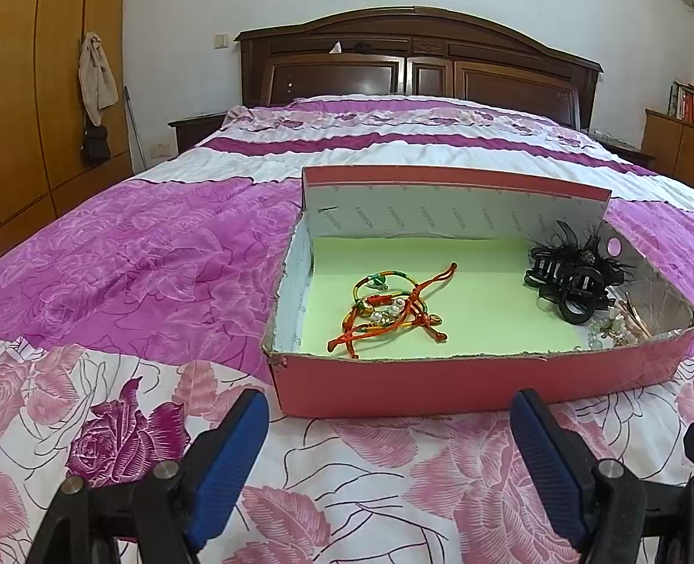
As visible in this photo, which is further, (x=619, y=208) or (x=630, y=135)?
(x=630, y=135)

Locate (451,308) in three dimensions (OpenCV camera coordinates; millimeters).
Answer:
(75, 19, 254)

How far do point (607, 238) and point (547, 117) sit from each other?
5.864 ft

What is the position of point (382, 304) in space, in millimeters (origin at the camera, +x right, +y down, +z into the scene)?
(25, 16, 258)

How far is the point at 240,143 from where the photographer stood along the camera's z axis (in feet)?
2.99

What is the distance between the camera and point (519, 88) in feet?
5.20

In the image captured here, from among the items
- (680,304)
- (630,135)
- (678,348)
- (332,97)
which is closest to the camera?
(678,348)

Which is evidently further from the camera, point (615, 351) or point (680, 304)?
point (680, 304)

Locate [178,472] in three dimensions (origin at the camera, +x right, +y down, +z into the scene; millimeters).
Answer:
(-39, 42, 67)

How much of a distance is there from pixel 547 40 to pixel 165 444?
2.33m

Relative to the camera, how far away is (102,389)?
18.6 cm

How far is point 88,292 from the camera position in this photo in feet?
0.90

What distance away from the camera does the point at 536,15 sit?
1.42 metres

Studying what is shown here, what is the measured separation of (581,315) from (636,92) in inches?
96.58

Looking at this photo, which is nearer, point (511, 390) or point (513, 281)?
point (511, 390)

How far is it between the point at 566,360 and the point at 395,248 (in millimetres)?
177

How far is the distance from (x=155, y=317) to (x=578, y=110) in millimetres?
2193

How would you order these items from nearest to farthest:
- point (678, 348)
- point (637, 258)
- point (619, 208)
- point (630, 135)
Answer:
point (678, 348) < point (637, 258) < point (619, 208) < point (630, 135)

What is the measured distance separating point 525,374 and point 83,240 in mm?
488

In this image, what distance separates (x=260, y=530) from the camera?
0.405 ft

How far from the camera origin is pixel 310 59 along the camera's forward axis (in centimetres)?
165.2

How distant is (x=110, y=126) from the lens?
1.73 m

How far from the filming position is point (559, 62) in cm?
152.1
